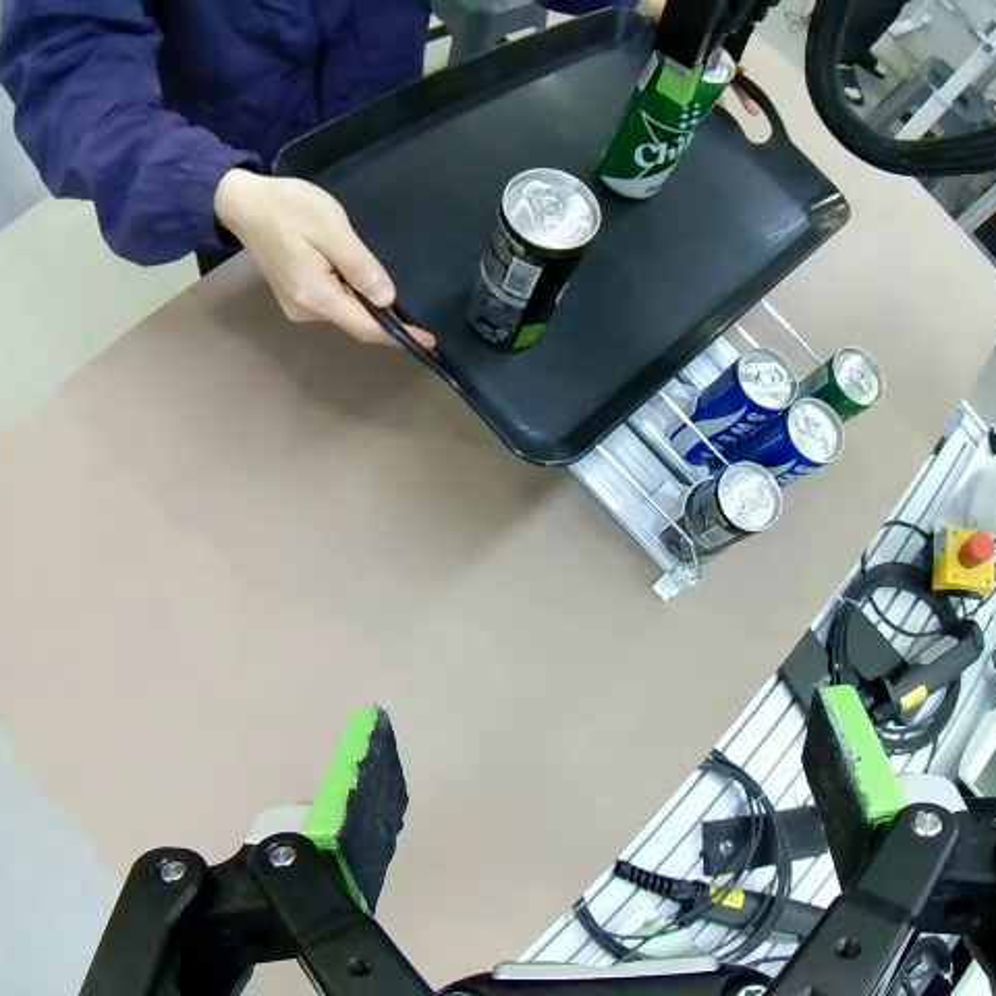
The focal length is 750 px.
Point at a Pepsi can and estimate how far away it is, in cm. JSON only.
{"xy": [756, 389], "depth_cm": 53.2}
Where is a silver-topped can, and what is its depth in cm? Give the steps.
Location: (733, 507)
Endpoints: (703, 479), (734, 540)
Size in the image = √((734 − 703)² + (540 − 479)²) = 68 px
True size ≈ 5.1 cm
Depth = focal length × true size ÷ size in the image = 750 × 5.1 ÷ 68 = 56.2 cm
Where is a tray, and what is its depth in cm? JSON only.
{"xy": [418, 164], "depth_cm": 51.0}
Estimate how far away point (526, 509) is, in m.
0.614
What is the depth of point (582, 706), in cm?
58.2
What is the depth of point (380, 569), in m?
0.572
